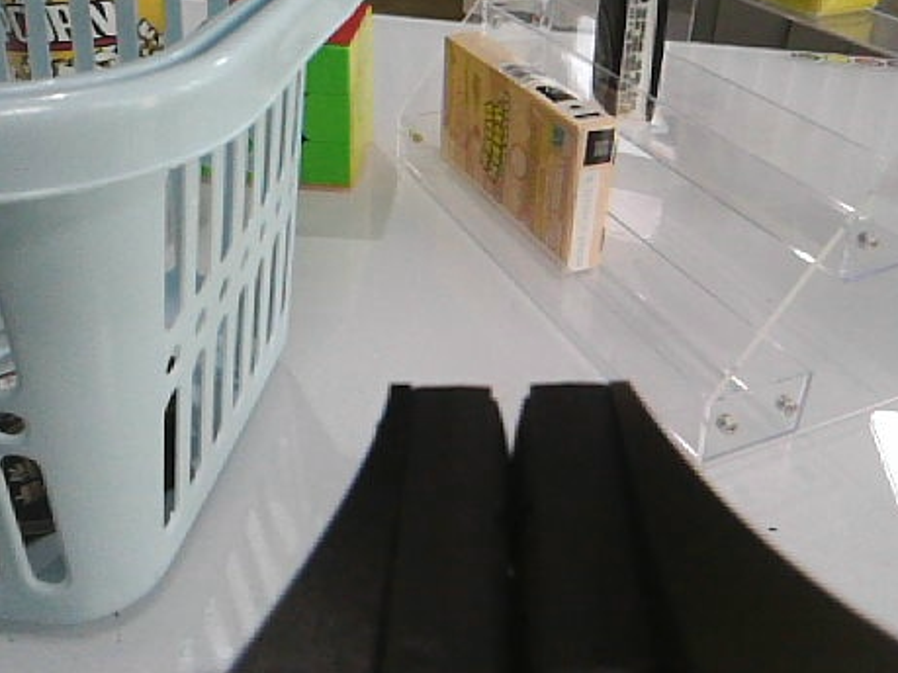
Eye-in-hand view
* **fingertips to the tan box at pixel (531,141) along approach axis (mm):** 381
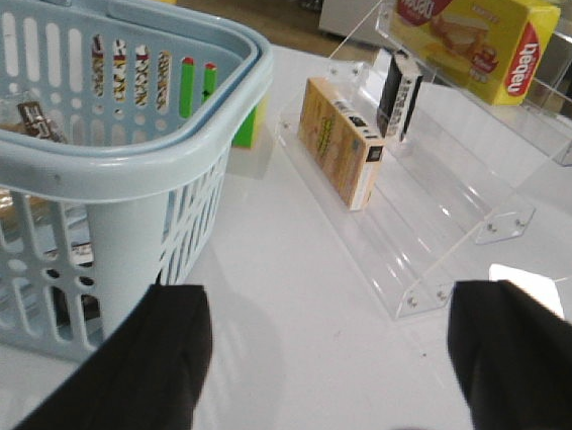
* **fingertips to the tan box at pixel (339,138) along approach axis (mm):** 416
